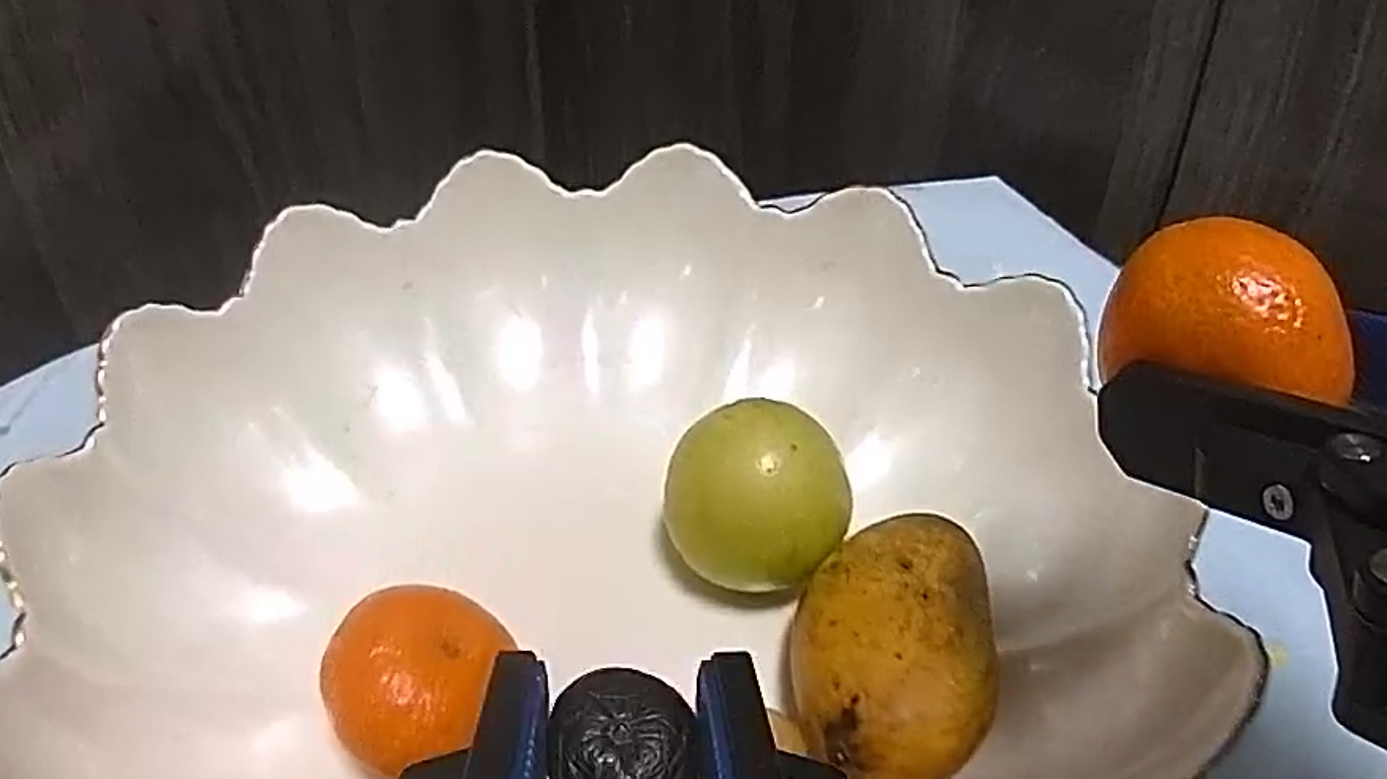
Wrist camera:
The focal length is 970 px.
<question>What would you say the width of the green fruit at 759,490 is, in inches? Return JSON.</question>
<answer>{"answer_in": 1.8}</answer>
<question>What's the length of the vector from the green fruit at 759,490 to the large orange at 1216,296, in inches? Return JSON.</question>
<answer>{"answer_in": 4.9}</answer>
